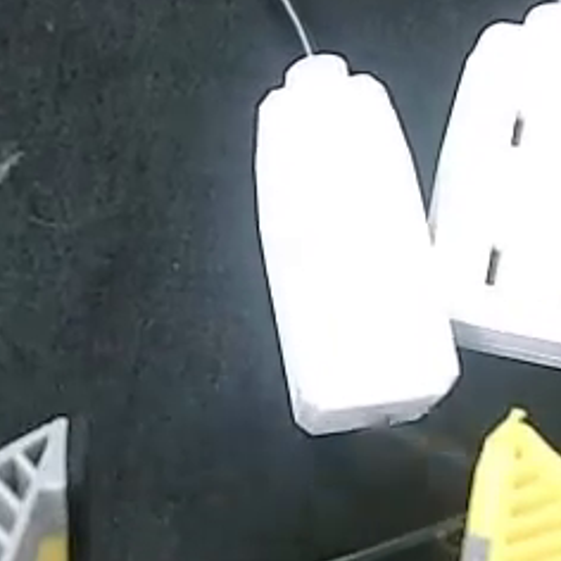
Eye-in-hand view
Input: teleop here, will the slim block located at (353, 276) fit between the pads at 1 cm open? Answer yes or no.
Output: No.
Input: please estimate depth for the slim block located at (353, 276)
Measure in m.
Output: 0.145 m from the camera.
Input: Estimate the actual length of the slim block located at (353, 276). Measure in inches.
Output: About 2.2 in, I think.
